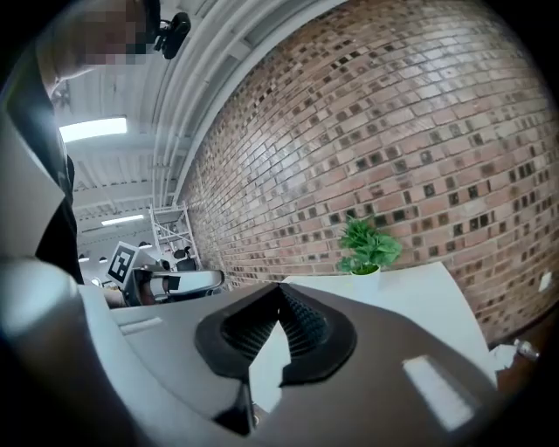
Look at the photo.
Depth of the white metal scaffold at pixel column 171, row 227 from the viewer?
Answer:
2339 millimeters
